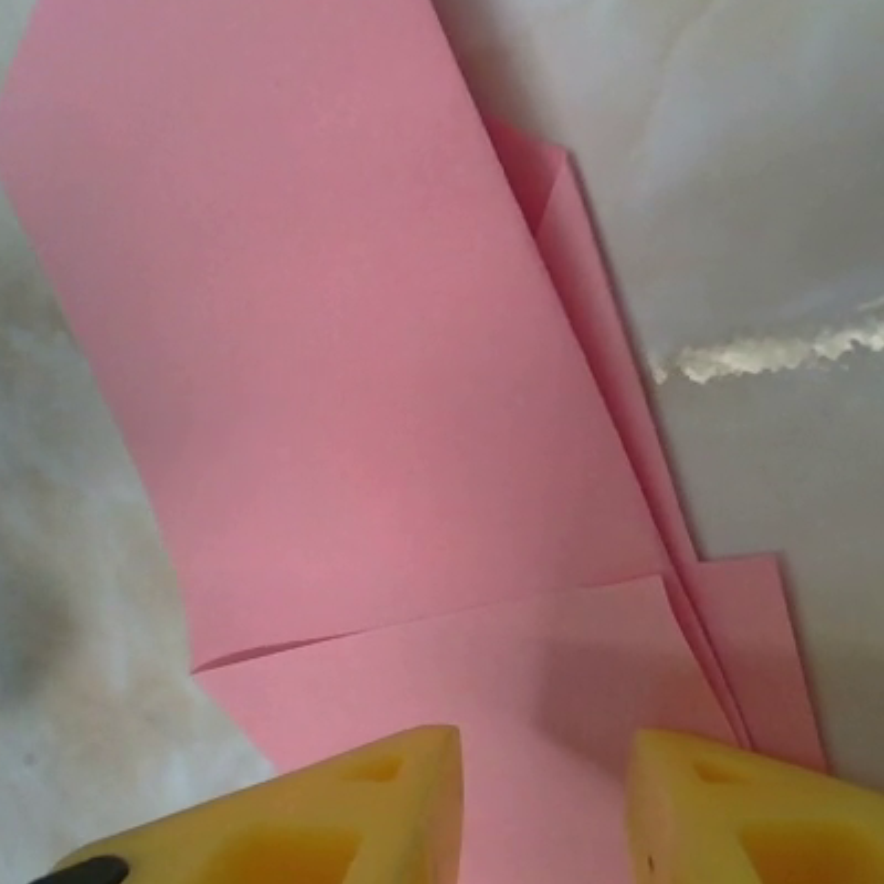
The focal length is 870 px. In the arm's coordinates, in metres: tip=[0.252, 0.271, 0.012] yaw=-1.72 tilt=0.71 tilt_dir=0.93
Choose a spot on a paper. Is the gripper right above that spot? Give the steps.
Paper: pixel (551, 681)
Spot straight below the gripper: (580, 749)
Offset right in the image ≈ -0.004 m
Offset up in the image ≈ 0.007 m
Image right, in the arm's axes = (cos(yaw), sin(yaw)) = (cos(-1.72), sin(-1.72)) = (-0.149, -0.989)
Image up, in the arm's axes = (-sin(yaw), cos(yaw)) = (0.989, -0.149)
Move = offset right × image right + offset up × image up = -0.004 × (-0.149, -0.989) + 0.007 × (0.989, -0.149) = (0.008, 0.003) m
New position = tip + move = (0.252, 0.271) + (0.008, 0.003) = (0.260, 0.274) m
Distance to move = √(0.008² + 0.003²) = 0.009 m
Lined up (within 0.02 m)? 0.009 < 0.02, so yes
